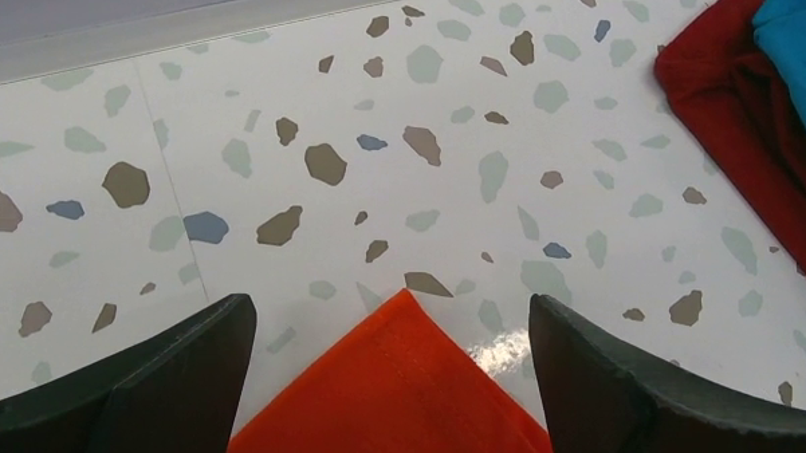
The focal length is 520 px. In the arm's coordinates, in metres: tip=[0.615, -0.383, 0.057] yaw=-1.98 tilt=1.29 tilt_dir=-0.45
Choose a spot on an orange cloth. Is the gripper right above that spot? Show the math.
Orange cloth: pixel (393, 438)
Spot straight below the gripper: (379, 334)
Error right in the image ≈ 0.006 m
Error up in the image ≈ -0.033 m
Image right, in the arm's axes = (cos(yaw), sin(yaw)) = (cos(-1.98), sin(-1.98)) = (-0.398, -0.917)
Image up, in the arm's axes = (-sin(yaw), cos(yaw)) = (0.917, -0.398)
Move = error right · image right + error up · image up = 0.006 · (-0.398, -0.917) + (-0.033) · (0.917, -0.398) = (-0.033, 0.008) m
New position = tip + move = (0.615, -0.383) + (-0.033, 0.008) = (0.582, -0.375) m
Distance to move = √((-0.033)² + 0.008²) = 0.034 m
Lined up (within 0.02 m)? 0.034 ≥ 0.02, so no
